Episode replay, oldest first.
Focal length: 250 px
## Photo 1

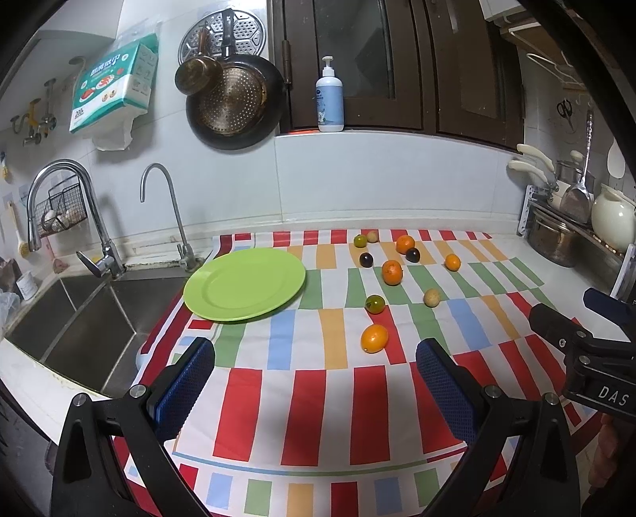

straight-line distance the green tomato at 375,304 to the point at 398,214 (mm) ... 327
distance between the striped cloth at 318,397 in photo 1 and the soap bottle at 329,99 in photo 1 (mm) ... 548
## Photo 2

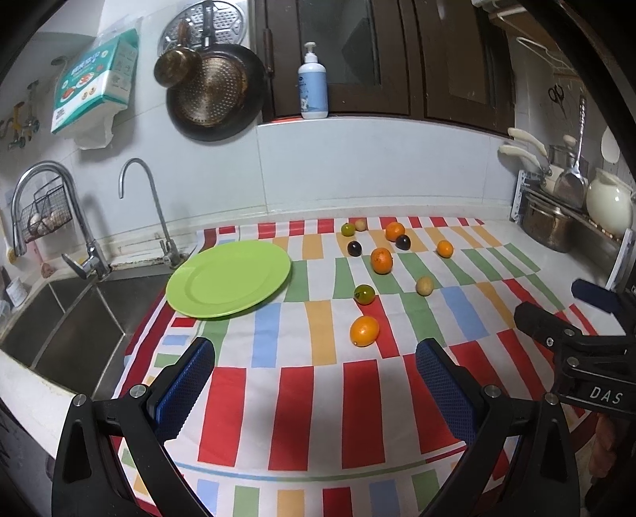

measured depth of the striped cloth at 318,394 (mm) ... 224
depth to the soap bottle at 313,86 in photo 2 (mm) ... 408
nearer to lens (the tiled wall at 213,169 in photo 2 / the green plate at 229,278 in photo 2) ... green plate
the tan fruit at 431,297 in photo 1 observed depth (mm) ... 344
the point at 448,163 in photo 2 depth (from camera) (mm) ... 507
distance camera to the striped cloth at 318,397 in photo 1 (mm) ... 238
